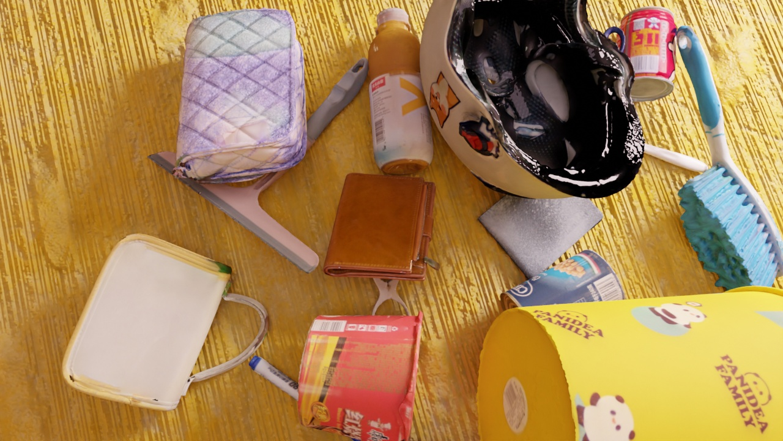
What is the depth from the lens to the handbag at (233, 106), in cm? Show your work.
Opposite edges: (240, 9), (240, 181)
Real span across the view ≈ 18.7 cm
Apparent span = 181 − 9 = 172 px
Focal length ≈ 560 px
Distance from the camera = focal length × real span ÷ apparent span = 560 × 18.7 ÷ 172 = 60.9 cm
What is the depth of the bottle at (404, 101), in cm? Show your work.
Opposite edges: (391, 7), (405, 174)
Real span across the view ≈ 19.2 cm
Apparent span = √((405 − 391)² + (174 − 7)²) = 168 px
Distance from the camera = focal length × real span ÷ apparent span = 560 × 19.2 ÷ 168 = 64.0 cm
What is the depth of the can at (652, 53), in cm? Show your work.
Opposite edges: (644, 7), (658, 99)
Real span across the view ≈ 11.1 cm
Apparent span = √((658 − 644)² + (99 − 7)²) = 93 px
Distance from the camera = focal length × real span ÷ apparent span = 560 × 11.1 ÷ 93 = 66.8 cm
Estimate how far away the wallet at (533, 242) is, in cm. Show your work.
Opposite edges: (514, 263), (590, 199)
Real span across the view ≈ 11.5 cm
Apparent span = √((590 − 514)² + (263 − 199)²) = 99 px
Distance from the camera = focal length × real span ÷ apparent span = 560 × 11.5 ÷ 99 = 65.1 cm
